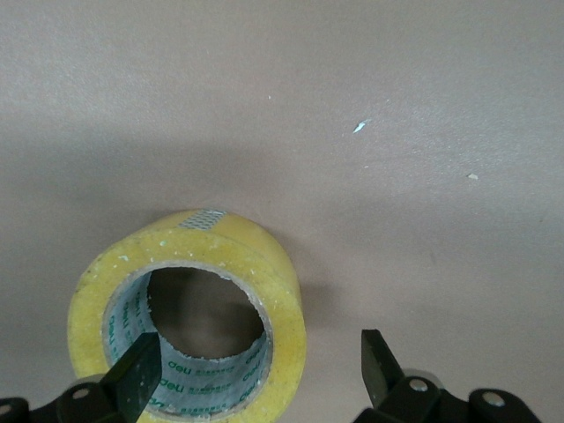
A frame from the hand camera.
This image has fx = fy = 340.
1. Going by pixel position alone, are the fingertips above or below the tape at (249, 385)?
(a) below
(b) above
b
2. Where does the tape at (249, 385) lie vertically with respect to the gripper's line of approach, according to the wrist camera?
Down: 1.8 cm
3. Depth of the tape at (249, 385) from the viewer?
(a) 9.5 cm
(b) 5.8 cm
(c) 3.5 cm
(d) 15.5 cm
d
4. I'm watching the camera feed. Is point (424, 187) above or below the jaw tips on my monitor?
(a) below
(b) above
b
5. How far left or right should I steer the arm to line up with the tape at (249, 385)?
Left: 0.5 cm
